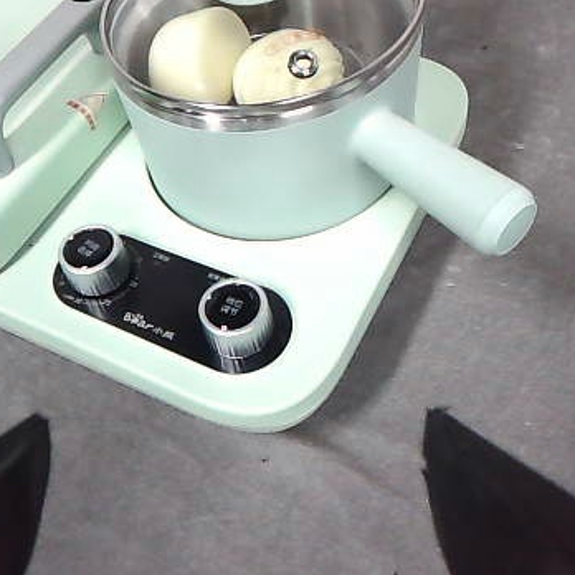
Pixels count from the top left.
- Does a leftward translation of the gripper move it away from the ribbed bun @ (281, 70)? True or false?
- True.
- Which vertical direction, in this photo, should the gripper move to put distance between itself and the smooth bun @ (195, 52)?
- Down.
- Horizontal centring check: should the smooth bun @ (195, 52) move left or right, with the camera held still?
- Right.
